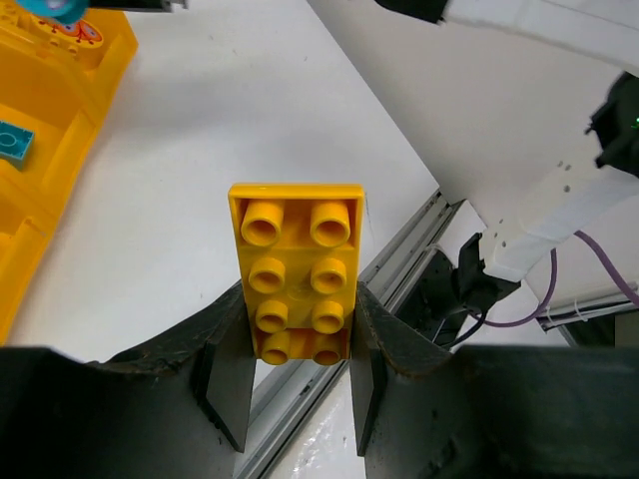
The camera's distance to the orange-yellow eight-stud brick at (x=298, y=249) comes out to 10.1 centimetres.
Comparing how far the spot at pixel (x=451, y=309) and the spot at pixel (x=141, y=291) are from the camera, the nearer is the spot at pixel (x=141, y=291).
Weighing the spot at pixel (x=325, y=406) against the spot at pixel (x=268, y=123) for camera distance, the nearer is the spot at pixel (x=325, y=406).
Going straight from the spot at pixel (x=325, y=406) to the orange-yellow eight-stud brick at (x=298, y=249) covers 38.1 centimetres.
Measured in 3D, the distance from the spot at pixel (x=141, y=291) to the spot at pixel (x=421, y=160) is 63.0 centimetres.
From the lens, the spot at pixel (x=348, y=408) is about 45.3 centimetres away.
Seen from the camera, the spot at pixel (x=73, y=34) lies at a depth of 39.2 centimetres.
